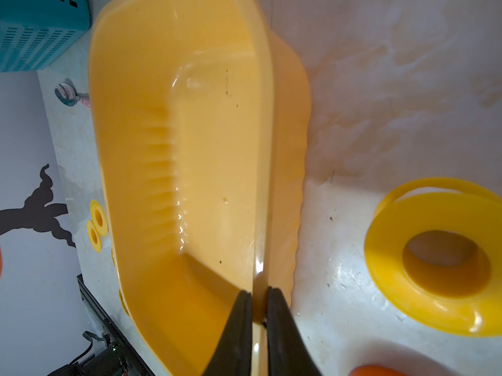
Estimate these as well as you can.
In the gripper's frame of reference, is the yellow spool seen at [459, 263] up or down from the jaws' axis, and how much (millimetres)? 10 millimeters up.
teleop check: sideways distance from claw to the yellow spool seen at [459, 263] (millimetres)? 95 millimeters right.
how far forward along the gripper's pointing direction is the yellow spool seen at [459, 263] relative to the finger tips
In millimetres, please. 12 millimeters.
